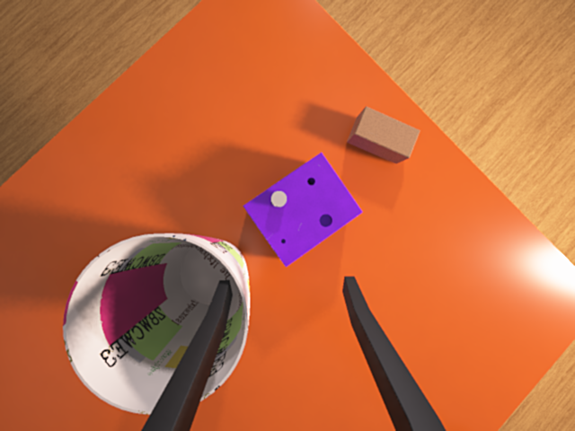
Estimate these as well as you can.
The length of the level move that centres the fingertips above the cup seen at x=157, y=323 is 7.0 cm.
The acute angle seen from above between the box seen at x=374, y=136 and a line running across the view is 22°.
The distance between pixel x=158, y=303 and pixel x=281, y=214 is 12.8 cm.
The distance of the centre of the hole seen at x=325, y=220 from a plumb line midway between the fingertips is 5.4 cm.
